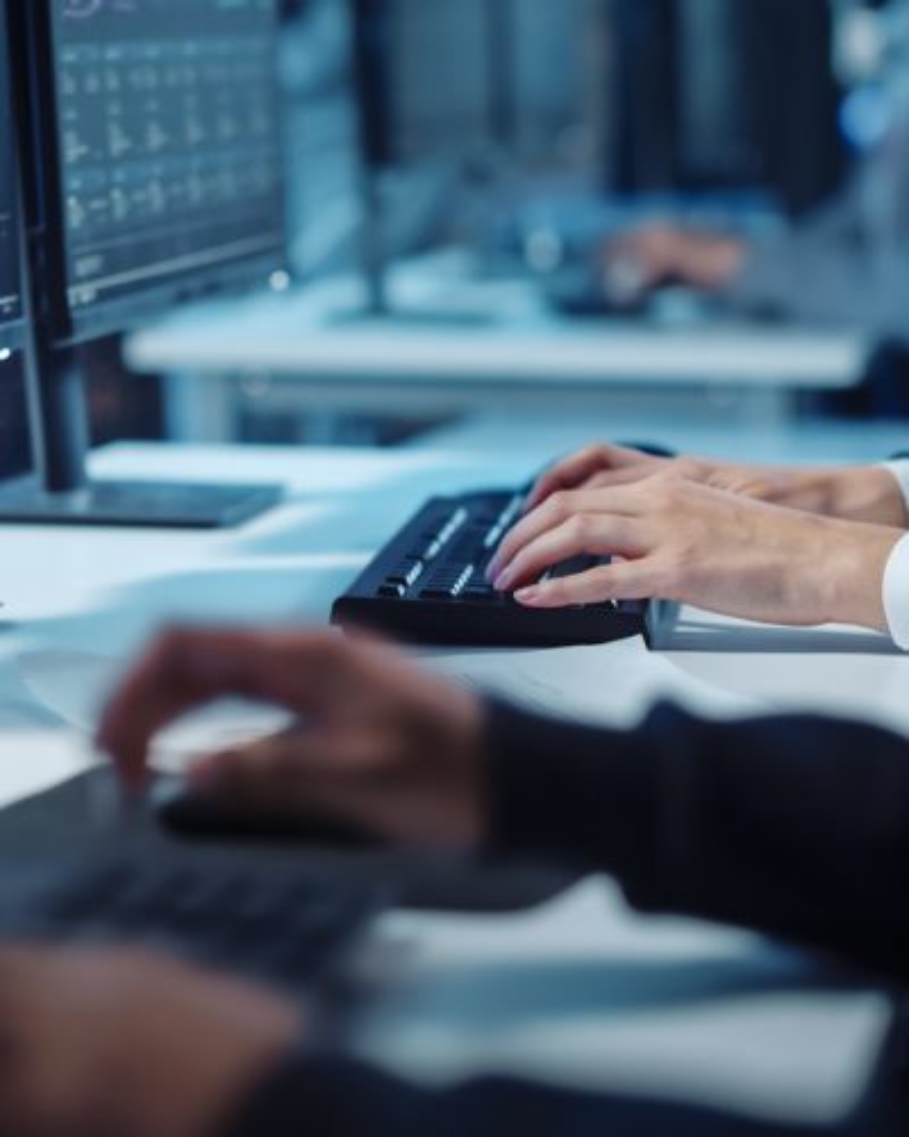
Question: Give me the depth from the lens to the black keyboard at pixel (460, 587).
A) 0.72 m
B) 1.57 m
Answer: B

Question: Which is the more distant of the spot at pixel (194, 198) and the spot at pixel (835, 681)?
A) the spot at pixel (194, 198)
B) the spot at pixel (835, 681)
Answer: A

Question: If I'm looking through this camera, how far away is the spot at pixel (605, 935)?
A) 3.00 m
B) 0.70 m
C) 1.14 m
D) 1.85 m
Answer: C

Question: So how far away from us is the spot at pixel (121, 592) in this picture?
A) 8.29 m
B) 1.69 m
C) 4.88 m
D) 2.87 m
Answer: B

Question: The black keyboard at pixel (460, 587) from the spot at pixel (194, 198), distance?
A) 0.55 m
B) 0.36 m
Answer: A

